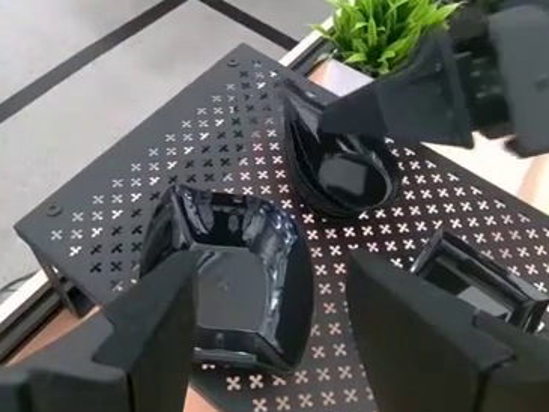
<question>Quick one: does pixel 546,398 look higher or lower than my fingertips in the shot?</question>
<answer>lower</answer>
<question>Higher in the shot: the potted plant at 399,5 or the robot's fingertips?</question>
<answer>the potted plant at 399,5</answer>
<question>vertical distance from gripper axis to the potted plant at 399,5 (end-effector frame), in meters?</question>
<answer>up by 0.064 metres</answer>
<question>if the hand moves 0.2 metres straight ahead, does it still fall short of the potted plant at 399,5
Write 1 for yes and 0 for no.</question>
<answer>1</answer>
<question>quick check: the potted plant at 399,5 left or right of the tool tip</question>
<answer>right</answer>
